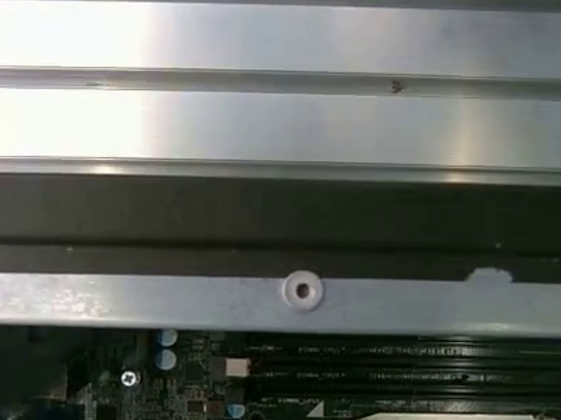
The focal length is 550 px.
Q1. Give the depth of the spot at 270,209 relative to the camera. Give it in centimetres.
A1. 6.8 centimetres

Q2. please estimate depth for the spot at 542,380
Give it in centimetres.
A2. 21.7 centimetres

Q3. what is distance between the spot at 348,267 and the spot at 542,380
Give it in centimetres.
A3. 18.5 centimetres

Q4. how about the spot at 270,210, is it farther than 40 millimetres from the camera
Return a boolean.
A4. True

